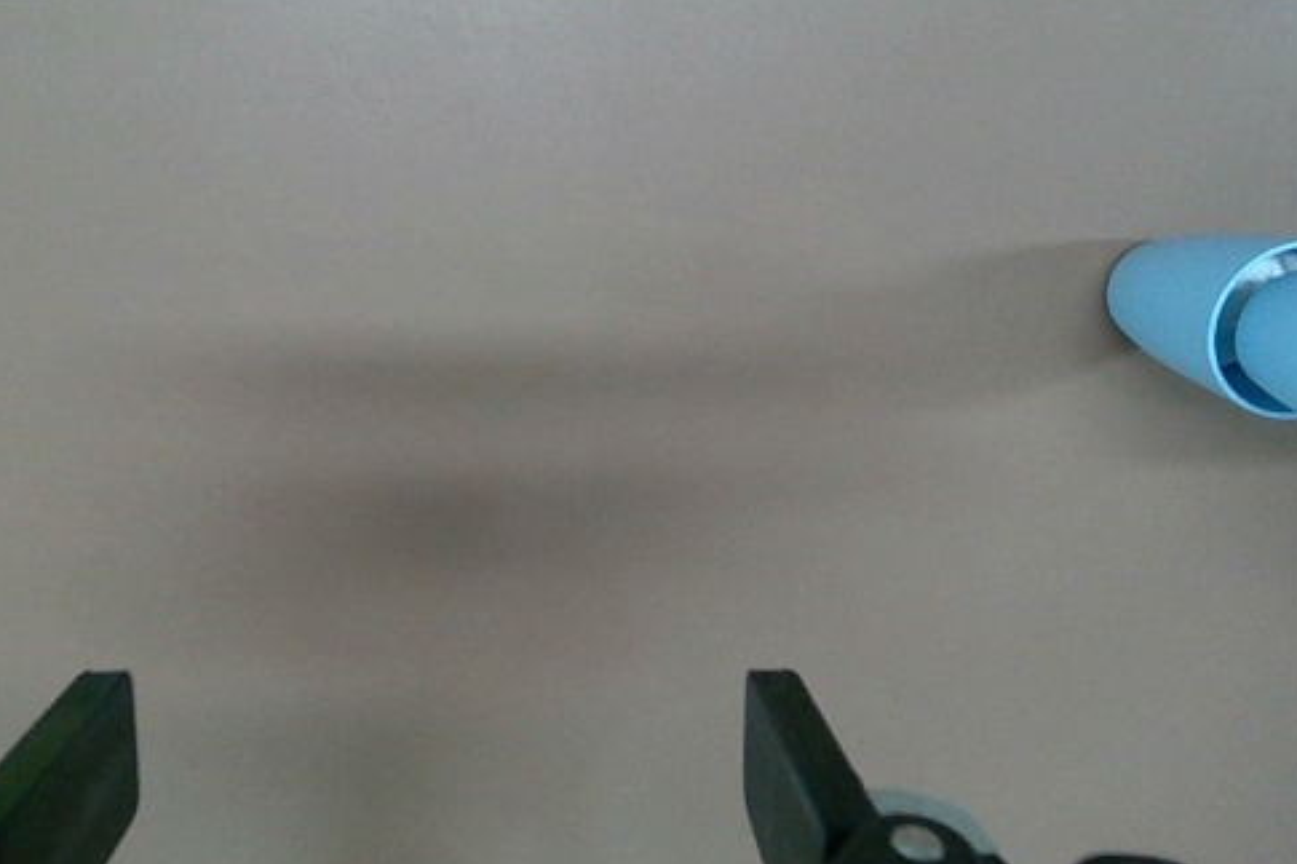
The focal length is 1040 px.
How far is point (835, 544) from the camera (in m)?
0.564
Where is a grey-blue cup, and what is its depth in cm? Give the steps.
Position in the image: (1180, 292)
Opposite edges: (1193, 379), (1245, 236)
Size in pixels = sqrt((1245 - 1193)^2 + (379 - 236)^2) = 152 px
Physical size ≈ 6.7 cm
Distance from the camera = focal length * physical size / size in pixels = 1040 * 6.7 / 152 = 45.8 cm
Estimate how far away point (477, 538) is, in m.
0.565
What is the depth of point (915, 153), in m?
0.523
